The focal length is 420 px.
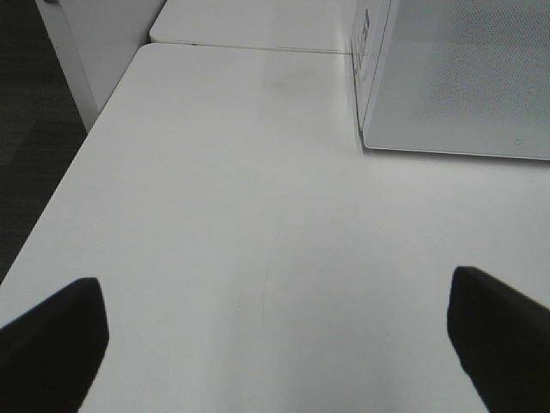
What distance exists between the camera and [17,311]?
1.256 ft

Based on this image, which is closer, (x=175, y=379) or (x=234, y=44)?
(x=175, y=379)

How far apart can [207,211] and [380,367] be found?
23.2 centimetres

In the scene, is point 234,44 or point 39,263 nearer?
point 39,263

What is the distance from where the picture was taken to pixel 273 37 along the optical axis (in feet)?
2.391

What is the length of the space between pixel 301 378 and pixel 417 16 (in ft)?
1.110

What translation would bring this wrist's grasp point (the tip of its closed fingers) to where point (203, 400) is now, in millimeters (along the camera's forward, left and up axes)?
(215, 55, -135)

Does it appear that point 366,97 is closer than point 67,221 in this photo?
No

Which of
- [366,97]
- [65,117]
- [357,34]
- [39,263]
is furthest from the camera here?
[65,117]

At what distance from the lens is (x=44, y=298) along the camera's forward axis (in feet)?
1.287

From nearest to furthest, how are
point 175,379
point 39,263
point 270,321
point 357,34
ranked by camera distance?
point 175,379 → point 270,321 → point 39,263 → point 357,34

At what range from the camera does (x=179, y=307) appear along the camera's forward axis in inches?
15.29

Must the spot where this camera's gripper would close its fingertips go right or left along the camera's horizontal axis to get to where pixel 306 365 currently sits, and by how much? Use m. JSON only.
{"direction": "right", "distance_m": 0.028}

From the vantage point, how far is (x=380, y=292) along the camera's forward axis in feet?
1.322

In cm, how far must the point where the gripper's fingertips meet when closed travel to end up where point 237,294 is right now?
28.8

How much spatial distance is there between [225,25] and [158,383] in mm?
603

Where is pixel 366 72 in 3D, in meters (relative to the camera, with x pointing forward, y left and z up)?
(0.511, -0.112, 0.138)

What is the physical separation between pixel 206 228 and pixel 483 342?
367 mm

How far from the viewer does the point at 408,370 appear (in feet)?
1.164

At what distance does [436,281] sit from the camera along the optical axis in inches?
16.27

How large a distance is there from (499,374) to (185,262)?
1.158ft

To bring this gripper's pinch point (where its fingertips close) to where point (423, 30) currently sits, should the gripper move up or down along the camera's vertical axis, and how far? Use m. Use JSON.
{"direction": "up", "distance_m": 0.182}

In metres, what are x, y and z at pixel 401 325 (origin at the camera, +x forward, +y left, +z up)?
(0.381, -0.115, -0.123)

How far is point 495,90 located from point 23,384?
1.588 feet

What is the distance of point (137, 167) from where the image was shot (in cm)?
51.0

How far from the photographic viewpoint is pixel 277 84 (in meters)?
0.635

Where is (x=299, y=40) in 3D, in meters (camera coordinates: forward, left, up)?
(0.724, -0.045, 0.251)
